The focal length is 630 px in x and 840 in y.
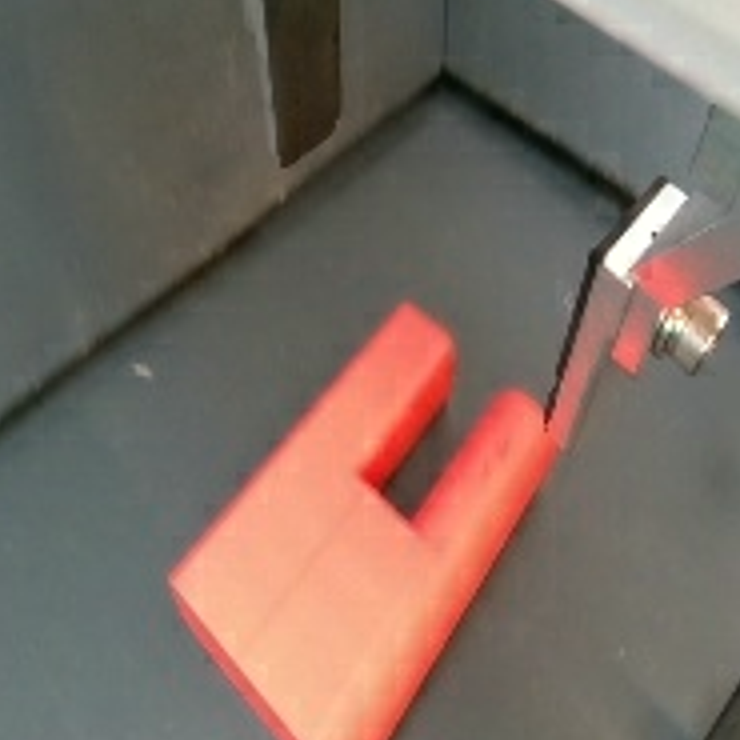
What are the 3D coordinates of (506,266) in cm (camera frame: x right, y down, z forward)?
(5.6, -3.2, 25.6)

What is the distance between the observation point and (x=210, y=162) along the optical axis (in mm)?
247

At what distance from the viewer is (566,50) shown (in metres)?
0.280

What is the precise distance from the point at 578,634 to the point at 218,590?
4.05 inches

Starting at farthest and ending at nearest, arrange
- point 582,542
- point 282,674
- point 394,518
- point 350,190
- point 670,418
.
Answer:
point 350,190 → point 670,418 → point 582,542 → point 394,518 → point 282,674

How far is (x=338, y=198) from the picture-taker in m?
0.277

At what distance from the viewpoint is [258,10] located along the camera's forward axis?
14.9cm

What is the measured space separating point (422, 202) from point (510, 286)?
51 mm

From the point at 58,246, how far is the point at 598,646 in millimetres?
201

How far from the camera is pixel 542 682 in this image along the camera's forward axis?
17.4 centimetres

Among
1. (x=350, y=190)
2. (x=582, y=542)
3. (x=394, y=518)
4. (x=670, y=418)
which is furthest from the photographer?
(x=350, y=190)

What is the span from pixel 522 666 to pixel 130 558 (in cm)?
12.0

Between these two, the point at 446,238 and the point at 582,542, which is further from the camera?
the point at 446,238

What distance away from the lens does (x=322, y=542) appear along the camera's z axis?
0.555 feet

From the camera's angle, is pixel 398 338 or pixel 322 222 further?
pixel 322 222

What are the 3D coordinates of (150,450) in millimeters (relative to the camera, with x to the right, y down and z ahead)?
(-74, 20, 213)

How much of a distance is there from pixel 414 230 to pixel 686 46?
8.05 inches

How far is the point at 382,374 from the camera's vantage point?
0.198 meters

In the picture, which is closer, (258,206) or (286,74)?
(286,74)

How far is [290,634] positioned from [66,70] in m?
0.167

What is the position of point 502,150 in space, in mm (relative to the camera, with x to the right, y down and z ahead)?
(62, -78, 294)

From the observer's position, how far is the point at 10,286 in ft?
0.693

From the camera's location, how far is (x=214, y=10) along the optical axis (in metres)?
0.248
